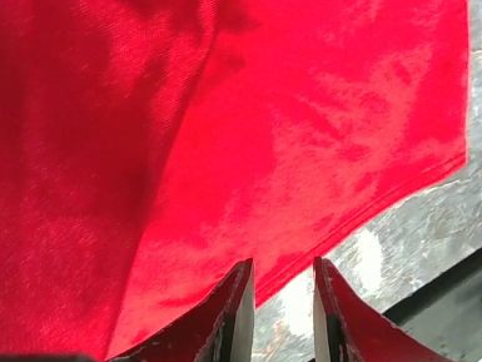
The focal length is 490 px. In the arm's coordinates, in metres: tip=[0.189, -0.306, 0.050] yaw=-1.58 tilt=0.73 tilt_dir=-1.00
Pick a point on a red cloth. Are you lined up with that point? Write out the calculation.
Red cloth: pixel (137, 100)
Going straight down, the gripper lands at: (215, 217)
Offset right in the image ≈ -0.022 m
Offset up in the image ≈ 0.048 m
Image right, in the arm's axes = (cos(yaw), sin(yaw)) = (cos(-1.58), sin(-1.58)) = (-0.009, -1.000)
Image up, in the arm's axes = (-sin(yaw), cos(yaw)) = (1.000, -0.009)
Move = offset right · image right + offset up · image up = -0.022 · (-0.009, -1.000) + 0.048 · (1.000, -0.009) = (0.048, 0.022) m
Goal = tip + move = (0.189, -0.306) + (0.048, 0.022) = (0.237, -0.284) m
Length of the move = √(0.048² + 0.022²) = 0.053 m
Lined up (within 0.02 m)? 0.053 ≥ 0.02, so no
